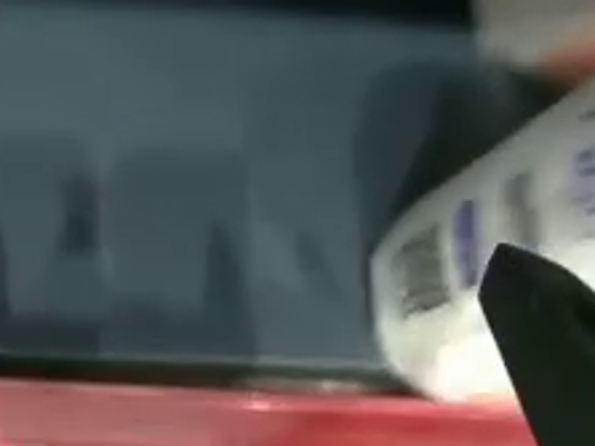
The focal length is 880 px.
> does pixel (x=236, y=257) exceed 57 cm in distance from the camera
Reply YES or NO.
NO
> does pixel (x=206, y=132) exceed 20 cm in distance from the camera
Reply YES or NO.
YES
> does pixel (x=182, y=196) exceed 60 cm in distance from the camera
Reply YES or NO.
NO
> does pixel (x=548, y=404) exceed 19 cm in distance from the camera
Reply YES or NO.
NO
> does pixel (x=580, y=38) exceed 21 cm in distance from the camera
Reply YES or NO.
YES
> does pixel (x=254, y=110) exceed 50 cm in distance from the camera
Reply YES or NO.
NO
